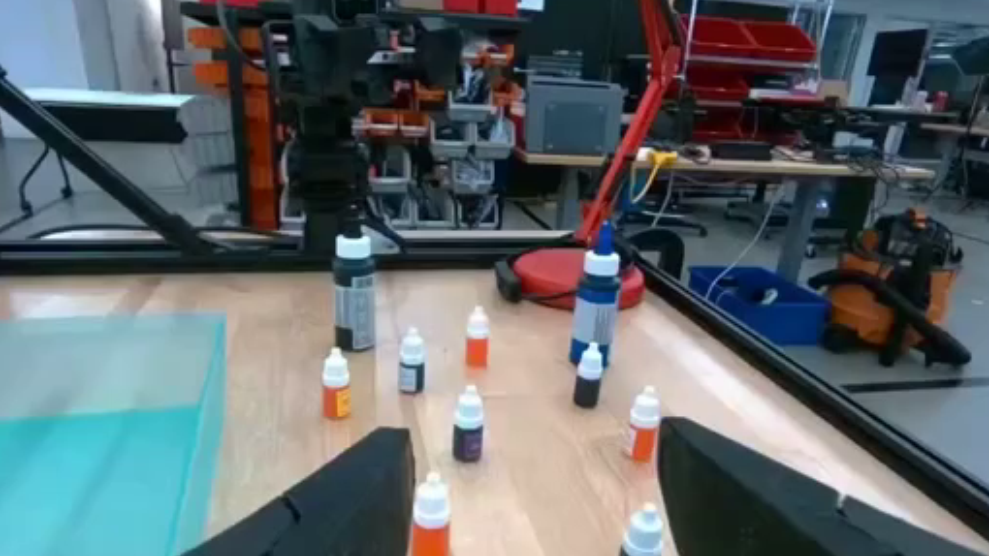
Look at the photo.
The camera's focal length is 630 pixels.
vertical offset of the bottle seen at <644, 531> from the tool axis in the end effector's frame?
down: 5.2 in
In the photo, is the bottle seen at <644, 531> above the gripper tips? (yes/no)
no
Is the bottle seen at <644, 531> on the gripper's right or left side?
right
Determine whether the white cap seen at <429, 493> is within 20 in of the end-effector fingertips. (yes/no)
yes
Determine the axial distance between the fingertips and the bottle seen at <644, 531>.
around 5.6 in
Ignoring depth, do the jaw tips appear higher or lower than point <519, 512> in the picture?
higher
